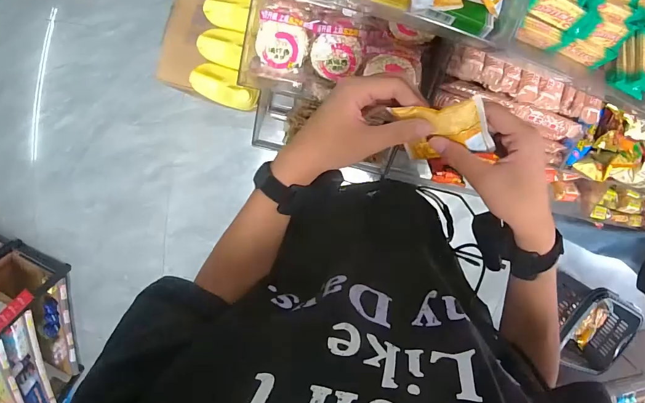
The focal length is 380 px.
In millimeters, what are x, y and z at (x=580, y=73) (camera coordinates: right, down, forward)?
(413, -195, 479)

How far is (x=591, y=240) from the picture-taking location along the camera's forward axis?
3.566 feet

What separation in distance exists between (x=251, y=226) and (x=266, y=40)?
0.994ft

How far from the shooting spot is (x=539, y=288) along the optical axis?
33.6 cm

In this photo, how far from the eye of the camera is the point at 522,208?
312mm

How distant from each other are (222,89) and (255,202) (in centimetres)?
43.7

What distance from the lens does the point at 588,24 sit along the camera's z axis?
0.373 metres

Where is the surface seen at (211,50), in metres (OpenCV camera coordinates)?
(-0.234, -0.300, 0.709)

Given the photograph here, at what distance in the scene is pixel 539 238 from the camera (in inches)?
12.41

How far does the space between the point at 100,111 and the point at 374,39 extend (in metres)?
1.331

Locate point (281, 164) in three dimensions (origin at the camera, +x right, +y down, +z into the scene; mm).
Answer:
(-40, -35, 368)

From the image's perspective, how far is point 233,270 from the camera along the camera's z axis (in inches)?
14.68

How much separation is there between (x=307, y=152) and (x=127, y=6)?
1.240m

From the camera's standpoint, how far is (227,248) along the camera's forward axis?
37.7 centimetres

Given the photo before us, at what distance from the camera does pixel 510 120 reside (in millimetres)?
299

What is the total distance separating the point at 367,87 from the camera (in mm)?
333
